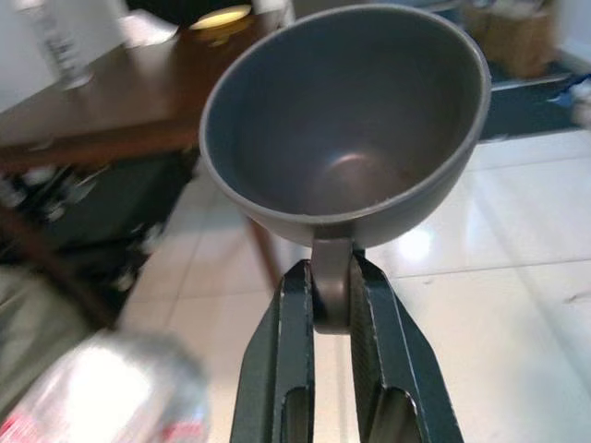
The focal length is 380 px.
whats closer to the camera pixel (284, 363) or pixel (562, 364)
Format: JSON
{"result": "pixel (284, 363)"}
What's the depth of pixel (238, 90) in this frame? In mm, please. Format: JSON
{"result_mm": 140}
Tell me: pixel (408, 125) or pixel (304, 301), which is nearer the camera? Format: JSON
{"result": "pixel (304, 301)"}
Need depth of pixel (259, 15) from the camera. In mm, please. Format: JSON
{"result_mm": 1336}
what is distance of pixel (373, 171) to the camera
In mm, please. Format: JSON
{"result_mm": 167}
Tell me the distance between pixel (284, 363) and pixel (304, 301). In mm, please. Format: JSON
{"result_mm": 17}
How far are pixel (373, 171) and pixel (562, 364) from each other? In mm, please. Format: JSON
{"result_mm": 902}
